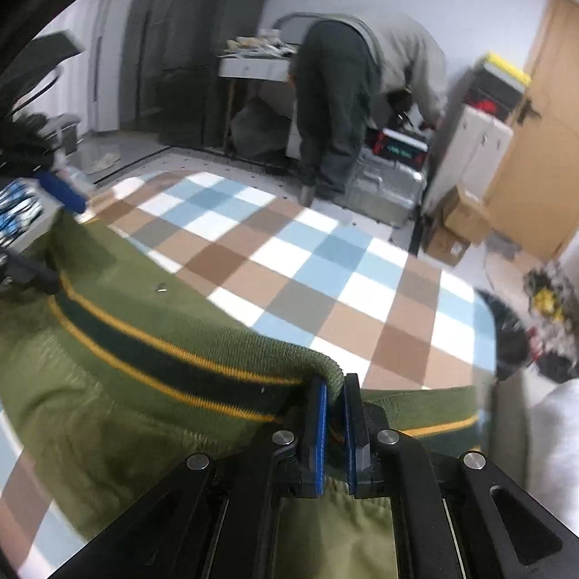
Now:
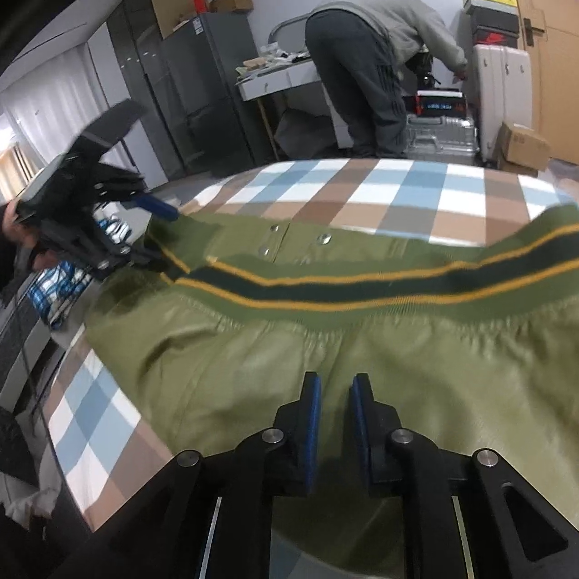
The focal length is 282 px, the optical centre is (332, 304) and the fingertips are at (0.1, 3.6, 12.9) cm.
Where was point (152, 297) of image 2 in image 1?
[35, 330]
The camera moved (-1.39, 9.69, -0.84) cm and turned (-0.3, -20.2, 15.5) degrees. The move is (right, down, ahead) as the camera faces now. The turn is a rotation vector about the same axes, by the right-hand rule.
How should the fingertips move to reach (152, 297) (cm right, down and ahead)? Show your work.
Same point in image 1: (35, 330)
Lens distortion: too large to triangulate
Depth ≈ 21.4 cm
Right of the camera ≈ -16.0 cm
Down from the camera ≈ -0.6 cm
From the fingertips = (right, down, depth) - fingertips = (-16.0, -0.6, 21.4) - (0.1, 3.6, 12.9) = (-16.1, -4.2, 8.5) cm
Between the fingers? no
